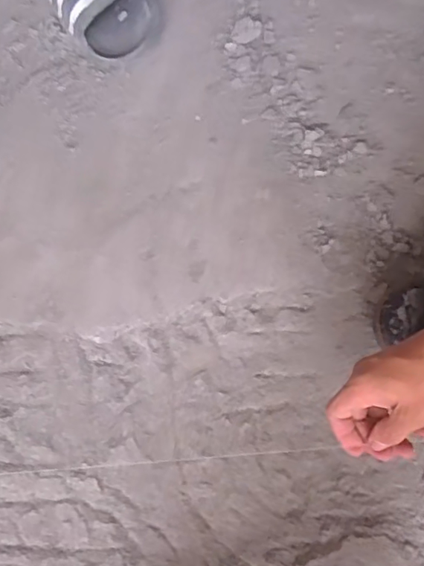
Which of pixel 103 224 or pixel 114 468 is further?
pixel 103 224

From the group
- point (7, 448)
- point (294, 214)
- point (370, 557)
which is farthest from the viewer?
point (294, 214)

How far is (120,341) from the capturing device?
0.543m

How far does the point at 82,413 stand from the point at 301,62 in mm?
460

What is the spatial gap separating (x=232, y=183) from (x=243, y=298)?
0.429 feet

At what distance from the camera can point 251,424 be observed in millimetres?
511

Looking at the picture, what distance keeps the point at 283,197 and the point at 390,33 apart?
10.03 inches

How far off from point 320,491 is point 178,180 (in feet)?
1.171

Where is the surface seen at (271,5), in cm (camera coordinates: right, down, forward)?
(7.5, -33.1, 65.6)

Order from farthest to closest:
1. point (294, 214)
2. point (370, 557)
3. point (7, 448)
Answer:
point (294, 214) → point (7, 448) → point (370, 557)

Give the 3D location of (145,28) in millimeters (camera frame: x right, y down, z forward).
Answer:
(-73, -289, 635)

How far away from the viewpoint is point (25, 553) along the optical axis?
487 mm

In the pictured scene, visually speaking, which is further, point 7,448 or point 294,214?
point 294,214

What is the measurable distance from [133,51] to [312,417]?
449 mm

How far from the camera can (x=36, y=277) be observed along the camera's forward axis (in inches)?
22.16

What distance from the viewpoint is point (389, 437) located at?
399mm

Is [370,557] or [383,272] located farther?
[383,272]

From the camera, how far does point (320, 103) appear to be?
61.2cm

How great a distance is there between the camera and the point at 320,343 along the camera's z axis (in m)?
0.533

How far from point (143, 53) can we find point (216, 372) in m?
0.372

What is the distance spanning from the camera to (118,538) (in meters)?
0.485

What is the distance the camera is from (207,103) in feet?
2.044

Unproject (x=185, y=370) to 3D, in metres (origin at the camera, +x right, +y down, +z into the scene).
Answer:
(-0.024, 0.091, 0.533)
